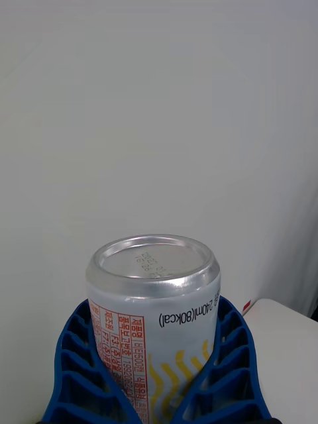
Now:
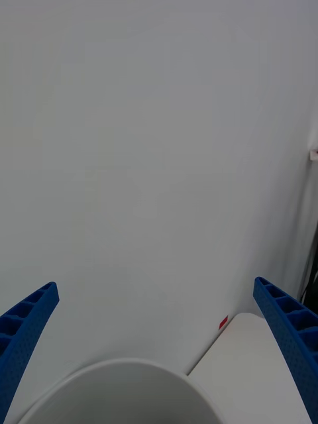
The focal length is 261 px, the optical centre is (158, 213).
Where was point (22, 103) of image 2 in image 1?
[118, 158]
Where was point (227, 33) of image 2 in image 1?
[250, 79]
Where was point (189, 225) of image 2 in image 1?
[216, 228]
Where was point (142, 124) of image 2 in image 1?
[186, 158]
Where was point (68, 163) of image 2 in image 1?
[140, 192]
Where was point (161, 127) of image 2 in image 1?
[199, 158]
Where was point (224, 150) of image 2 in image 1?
[245, 167]
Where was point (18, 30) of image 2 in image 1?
[120, 116]
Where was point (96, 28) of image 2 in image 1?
[161, 102]
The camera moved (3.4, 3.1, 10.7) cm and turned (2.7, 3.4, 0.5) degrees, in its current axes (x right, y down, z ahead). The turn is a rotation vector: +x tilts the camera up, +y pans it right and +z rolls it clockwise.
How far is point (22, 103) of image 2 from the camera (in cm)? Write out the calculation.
Match in image 1: (118, 158)
Lens distortion: small
Without the rotation = (118, 158) rotated by (-2.7, -3.4, -0.5) degrees = (102, 171)
Disparity in x = 102 − 22 = 80 px
Pixels from centre = 102 − 158 = -56 px
Depth = (focal length × move right − pixels from centre × move ahead) ÷ disparity = (261 × 3.4 − (-56) × 10.7) ÷ 80 = (887.4 − (-599.2)) ÷ 80 = 1486.6 ÷ 80 = 18.6 cm
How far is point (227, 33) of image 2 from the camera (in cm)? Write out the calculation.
Match in image 1: (250, 79)
Lens distortion: small
Without the rotation = (250, 79) rotated by (-2.7, -3.4, -0.5) degrees = (230, 96)
Disparity in y = 96 − 33 = 63 px
Pixels from centre = 96 − 213 = -117 px
Depth = (focal length × move down − pixels from centre × move ahead) ÷ disparity = (261 × 3.1 − (-117) × 10.7) ÷ 63 = (809.1 − (-1251.9)) ÷ 63 = 2061 ÷ 63 = 32.7 cm
